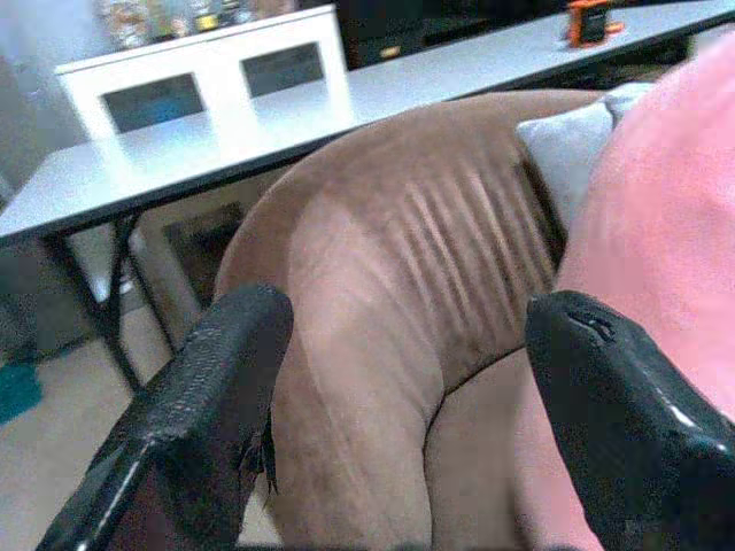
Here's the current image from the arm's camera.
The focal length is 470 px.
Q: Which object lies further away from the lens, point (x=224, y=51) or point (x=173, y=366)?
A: Point (x=224, y=51)
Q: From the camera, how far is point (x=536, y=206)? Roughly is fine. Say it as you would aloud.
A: Six hundred seventy-four millimetres
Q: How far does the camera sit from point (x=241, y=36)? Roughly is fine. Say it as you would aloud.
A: One thousand one hundred seventy-five millimetres
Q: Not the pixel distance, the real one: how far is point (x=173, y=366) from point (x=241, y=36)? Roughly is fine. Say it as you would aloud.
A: One thousand three hundred two millimetres
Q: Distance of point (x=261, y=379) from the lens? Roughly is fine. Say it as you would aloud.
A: Eighty-two millimetres
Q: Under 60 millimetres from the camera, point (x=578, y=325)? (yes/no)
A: No
